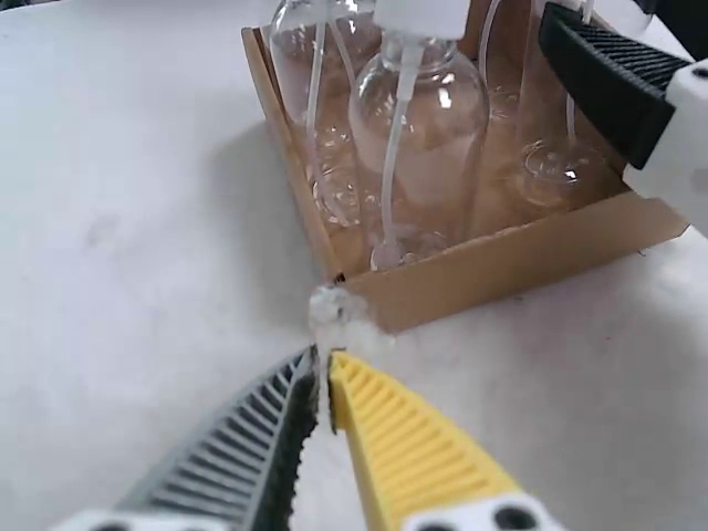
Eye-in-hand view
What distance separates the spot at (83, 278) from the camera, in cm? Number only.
22.9
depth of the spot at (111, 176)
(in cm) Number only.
26.8
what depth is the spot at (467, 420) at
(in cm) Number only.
17.9
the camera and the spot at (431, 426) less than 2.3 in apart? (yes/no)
No.
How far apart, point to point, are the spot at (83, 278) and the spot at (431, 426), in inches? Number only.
7.6
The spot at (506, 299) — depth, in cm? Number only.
20.7
